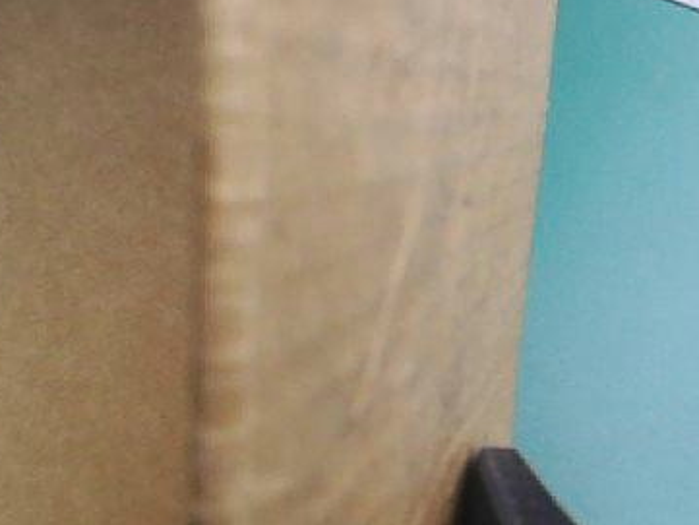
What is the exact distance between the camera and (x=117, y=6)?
154 mm

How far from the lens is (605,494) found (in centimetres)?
34.7

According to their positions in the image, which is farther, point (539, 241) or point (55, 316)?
point (539, 241)

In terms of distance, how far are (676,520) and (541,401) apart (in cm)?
6.3

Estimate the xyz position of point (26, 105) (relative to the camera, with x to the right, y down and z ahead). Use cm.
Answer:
(-5.4, -2.6, 16.1)

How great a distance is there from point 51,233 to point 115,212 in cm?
1.3

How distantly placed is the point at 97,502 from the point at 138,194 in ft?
0.19

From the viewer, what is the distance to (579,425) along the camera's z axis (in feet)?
1.18

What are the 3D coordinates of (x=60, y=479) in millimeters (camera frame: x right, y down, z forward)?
(-52, 39, 173)

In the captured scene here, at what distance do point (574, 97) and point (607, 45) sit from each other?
0.104 ft

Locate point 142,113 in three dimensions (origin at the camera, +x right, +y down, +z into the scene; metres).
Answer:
(-0.034, -0.024, 0.156)

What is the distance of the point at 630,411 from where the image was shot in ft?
1.18

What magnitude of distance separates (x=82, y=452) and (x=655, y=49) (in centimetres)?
34.0

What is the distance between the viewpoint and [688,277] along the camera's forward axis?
0.38 m

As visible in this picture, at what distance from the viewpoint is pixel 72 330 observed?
0.547 feet

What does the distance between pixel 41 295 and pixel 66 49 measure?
0.04 meters

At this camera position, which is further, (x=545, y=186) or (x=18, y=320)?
(x=545, y=186)

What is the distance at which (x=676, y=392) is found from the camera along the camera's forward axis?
1.179 feet

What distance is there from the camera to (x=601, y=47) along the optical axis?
43.2cm

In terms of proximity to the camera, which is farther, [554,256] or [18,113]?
[554,256]

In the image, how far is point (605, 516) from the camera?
1.128 feet
